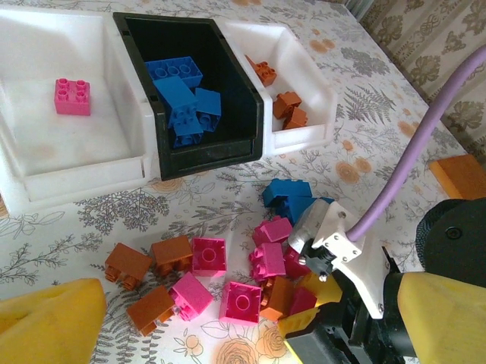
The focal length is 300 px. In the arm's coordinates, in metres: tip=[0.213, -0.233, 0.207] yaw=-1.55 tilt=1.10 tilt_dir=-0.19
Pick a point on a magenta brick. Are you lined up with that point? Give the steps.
Magenta brick: pixel (190, 295)
Spot straight below the gripper: (163, 348)
Error right in the picture ≈ 0.012 m
Error up in the picture ≈ 0.036 m
Picture right, in the arm's axes = (cos(yaw), sin(yaw)) = (cos(-1.55), sin(-1.55)) = (0.021, -1.000)
Picture up, in the arm's axes = (-sin(yaw), cos(yaw)) = (1.000, 0.021)
Move = error right × picture right + error up × picture up = 0.012 × (0.021, -1.000) + 0.036 × (1.000, 0.021) = (0.036, -0.011) m
New position = tip + move = (0.213, -0.233) + (0.036, -0.011) = (0.249, -0.244) m
Length of the move = √(0.036² + (-0.011)²) = 0.038 m
Lined up (within 0.02 m)? 0.038 ≥ 0.02, so no
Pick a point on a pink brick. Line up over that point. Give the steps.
Pink brick: pixel (240, 301)
Spot straight below the gripper: (163, 348)
Error right in the picture ≈ 0.059 m
Error up in the picture ≈ 0.038 m
Picture right, in the arm's axes = (cos(yaw), sin(yaw)) = (cos(-1.55), sin(-1.55)) = (0.021, -1.000)
Picture up, in the arm's axes = (-sin(yaw), cos(yaw)) = (1.000, 0.021)
Move = error right × picture right + error up × picture up = 0.059 × (0.021, -1.000) + 0.038 × (1.000, 0.021) = (0.039, -0.058) m
New position = tip + move = (0.213, -0.233) + (0.039, -0.058) = (0.252, -0.291) m
Length of the move = √(0.039² + (-0.058)²) = 0.070 m
Already lined up (within 0.02 m)? 0.070 ≥ 0.02, so no
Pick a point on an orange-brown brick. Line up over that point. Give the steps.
Orange-brown brick: pixel (127, 265)
Spot straight below the gripper: (163, 348)
Error right in the picture ≈ -0.041 m
Error up in the picture ≈ 0.054 m
Picture right, in the arm's axes = (cos(yaw), sin(yaw)) = (cos(-1.55), sin(-1.55)) = (0.021, -1.000)
Picture up, in the arm's axes = (-sin(yaw), cos(yaw)) = (1.000, 0.021)
Move = error right × picture right + error up × picture up = -0.041 × (0.021, -1.000) + 0.054 × (1.000, 0.021) = (0.053, 0.042) m
New position = tip + move = (0.213, -0.233) + (0.053, 0.042) = (0.266, -0.191) m
Length of the move = √(0.053² + 0.042²) = 0.068 m
Already lined up (within 0.02 m)? 0.068 ≥ 0.02, so no
